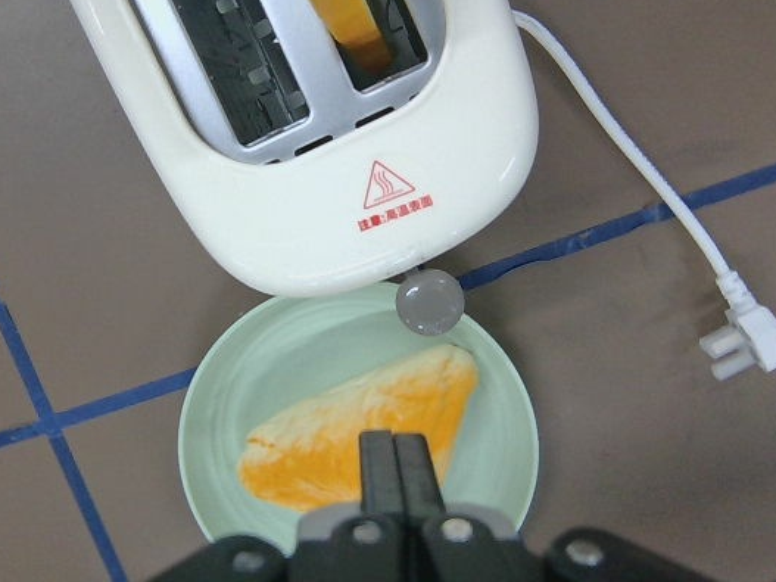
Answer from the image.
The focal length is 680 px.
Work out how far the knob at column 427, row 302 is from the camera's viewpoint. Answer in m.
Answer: Roughly 0.241 m from the viewpoint.
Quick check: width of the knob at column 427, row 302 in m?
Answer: Probably around 0.024 m.
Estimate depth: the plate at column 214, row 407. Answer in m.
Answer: Approximately 0.389 m.
